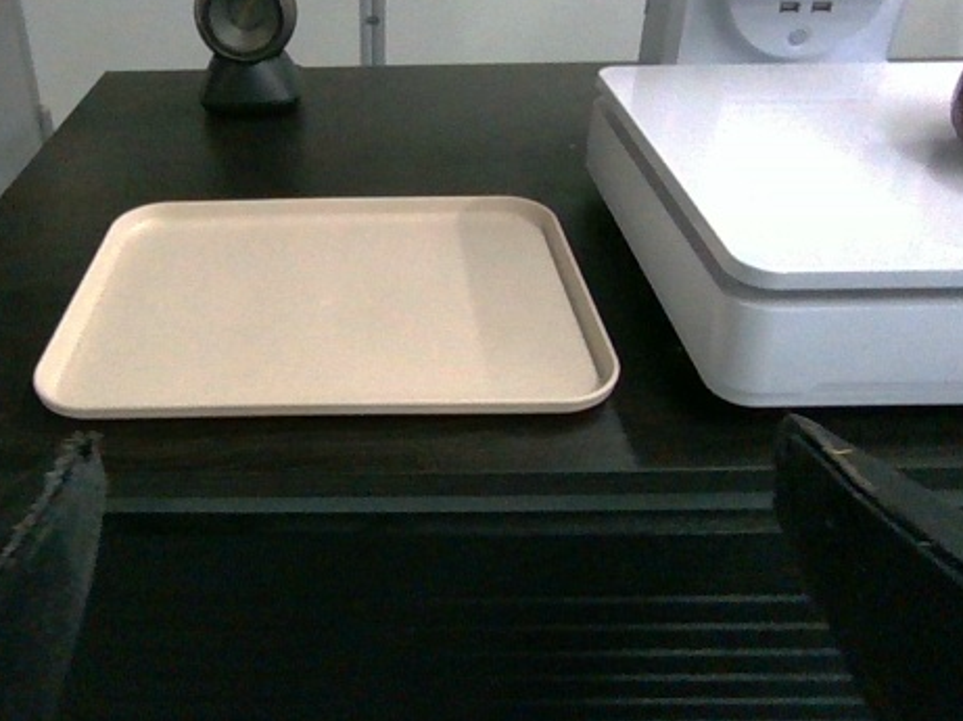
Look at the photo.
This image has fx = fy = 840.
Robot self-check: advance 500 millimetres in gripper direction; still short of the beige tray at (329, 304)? No
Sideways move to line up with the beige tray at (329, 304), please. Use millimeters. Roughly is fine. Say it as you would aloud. Left: twenty-five millimetres
